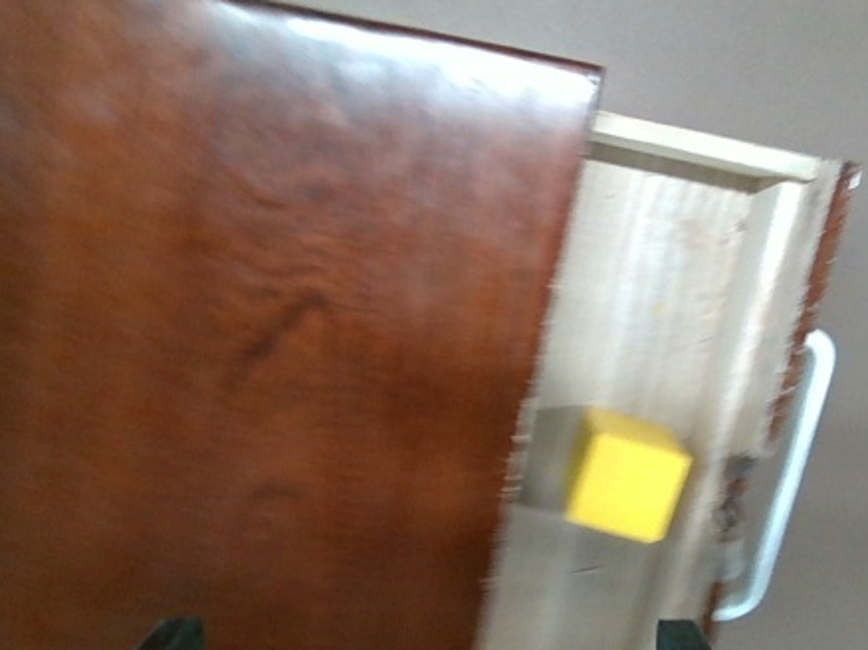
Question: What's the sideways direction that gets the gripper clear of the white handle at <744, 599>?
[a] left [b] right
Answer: [a]

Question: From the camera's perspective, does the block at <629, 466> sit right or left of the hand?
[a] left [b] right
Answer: [b]

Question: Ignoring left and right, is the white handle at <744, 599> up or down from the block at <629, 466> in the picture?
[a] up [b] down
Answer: [b]

